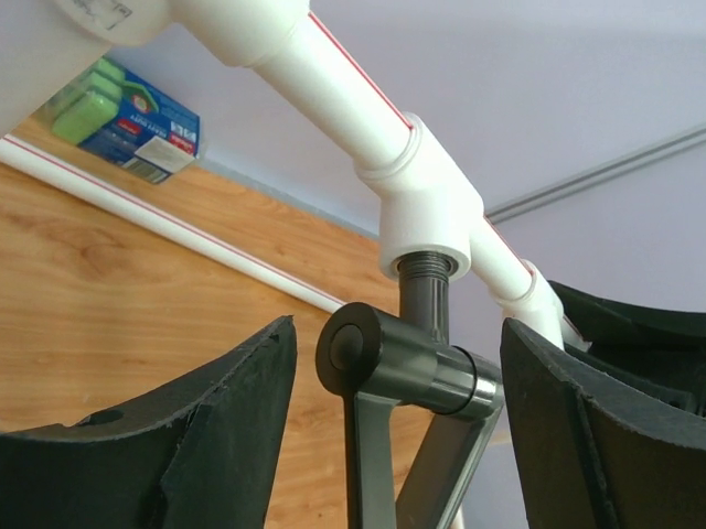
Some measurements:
[request] depth of the dark faucet @ (417, 374)
Give it in cm.
[reply] 15.3
[request] how much to nudge the hand left or right for the dark faucet @ (417, 374)
Give it in cm. Use signs: + is left.
[reply] -0.6
